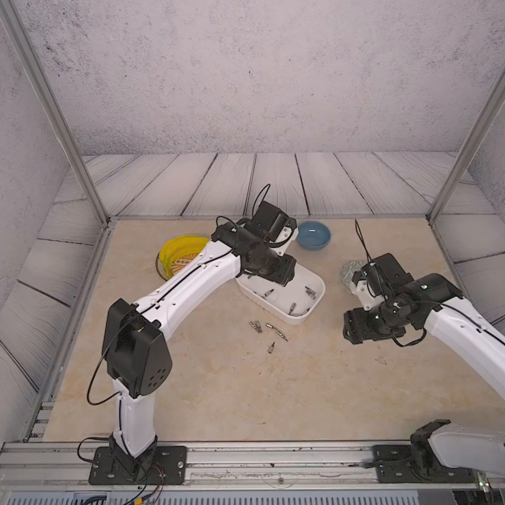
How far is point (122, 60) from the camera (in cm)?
87.4
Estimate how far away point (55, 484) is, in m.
0.728
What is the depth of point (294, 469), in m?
0.749
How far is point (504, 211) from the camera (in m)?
0.928
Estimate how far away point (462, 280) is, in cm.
111.2
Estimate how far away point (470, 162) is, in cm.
106.8
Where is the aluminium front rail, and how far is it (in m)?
(217, 474), 0.736 m
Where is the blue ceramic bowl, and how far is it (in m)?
(311, 236), 1.161 m
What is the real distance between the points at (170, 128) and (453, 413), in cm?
104.7
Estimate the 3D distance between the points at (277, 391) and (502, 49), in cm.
100.4
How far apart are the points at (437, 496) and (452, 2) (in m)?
1.061
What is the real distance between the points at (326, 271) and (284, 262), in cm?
36.9
